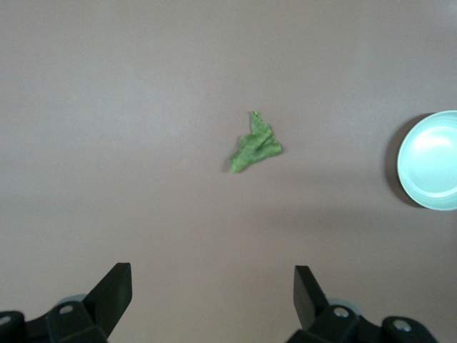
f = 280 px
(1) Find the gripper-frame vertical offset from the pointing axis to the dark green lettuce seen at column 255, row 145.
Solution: 86 mm up
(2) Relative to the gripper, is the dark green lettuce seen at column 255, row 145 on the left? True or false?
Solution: False
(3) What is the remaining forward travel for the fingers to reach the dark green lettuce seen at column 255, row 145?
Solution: 394 mm
